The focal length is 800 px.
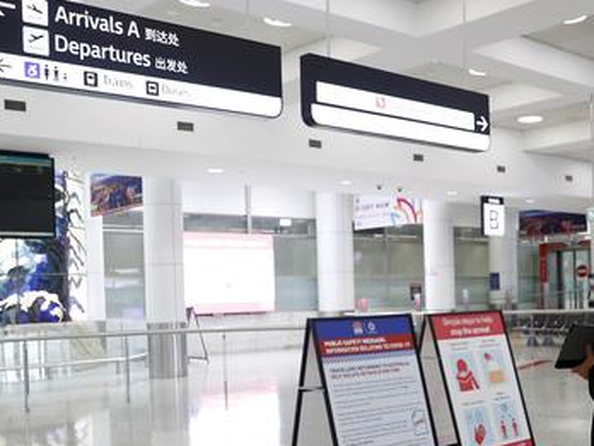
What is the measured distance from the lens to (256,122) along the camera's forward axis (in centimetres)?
1132

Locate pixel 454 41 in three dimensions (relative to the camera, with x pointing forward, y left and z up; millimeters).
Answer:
(8397, -1669, 1914)

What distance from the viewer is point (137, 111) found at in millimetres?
10145

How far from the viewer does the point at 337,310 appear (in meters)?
21.1

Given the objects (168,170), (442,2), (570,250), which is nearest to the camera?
(442,2)

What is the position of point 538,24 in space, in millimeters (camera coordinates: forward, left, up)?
(7691, -2362, 1945)

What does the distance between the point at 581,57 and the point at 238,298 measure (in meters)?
13.9

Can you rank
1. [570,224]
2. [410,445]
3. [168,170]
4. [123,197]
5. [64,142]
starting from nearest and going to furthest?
[410,445]
[64,142]
[168,170]
[123,197]
[570,224]

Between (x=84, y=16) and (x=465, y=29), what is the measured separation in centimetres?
397

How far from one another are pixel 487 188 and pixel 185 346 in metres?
6.20

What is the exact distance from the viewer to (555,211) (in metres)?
20.4

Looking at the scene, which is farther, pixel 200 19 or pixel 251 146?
pixel 251 146

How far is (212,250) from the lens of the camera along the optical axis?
21.9 meters

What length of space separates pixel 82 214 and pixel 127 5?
15.4 metres

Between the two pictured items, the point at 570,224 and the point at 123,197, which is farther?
the point at 570,224

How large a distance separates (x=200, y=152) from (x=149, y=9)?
2.55 meters

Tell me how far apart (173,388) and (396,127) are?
7425 mm

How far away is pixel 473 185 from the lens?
1424 cm

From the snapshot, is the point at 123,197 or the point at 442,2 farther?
the point at 123,197

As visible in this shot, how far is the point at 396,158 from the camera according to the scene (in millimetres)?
12946

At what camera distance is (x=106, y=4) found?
7.59 m

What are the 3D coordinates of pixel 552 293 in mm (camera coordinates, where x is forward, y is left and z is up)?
(23974, -7885, -2159)

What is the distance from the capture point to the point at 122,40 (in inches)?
220
